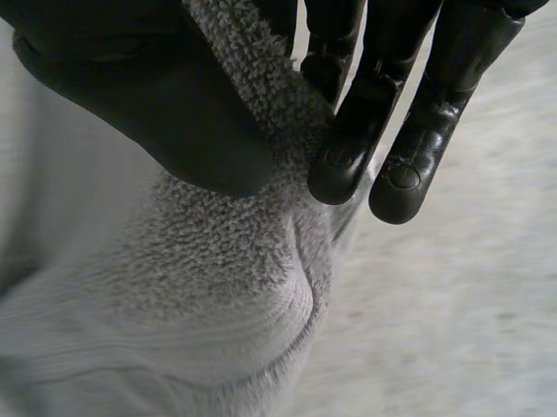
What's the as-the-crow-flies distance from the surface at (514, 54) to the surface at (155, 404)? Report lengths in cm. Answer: 77 centimeters.
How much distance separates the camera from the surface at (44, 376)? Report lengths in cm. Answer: 49 centimeters.
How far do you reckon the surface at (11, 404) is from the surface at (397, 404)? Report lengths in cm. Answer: 52 centimeters.
